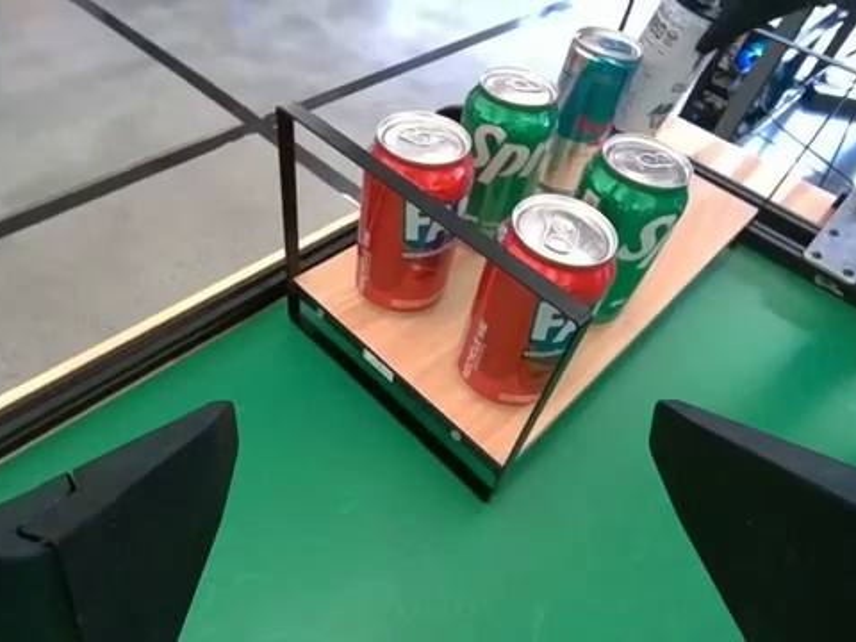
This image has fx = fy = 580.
In the photo, the green Sprite can at pixel column 639, row 175 is found to the right of the gripper.
The up/down offset of the green Sprite can at pixel column 639, row 175 from the tool axis, in the gripper's frame, is 0.9 inches up.
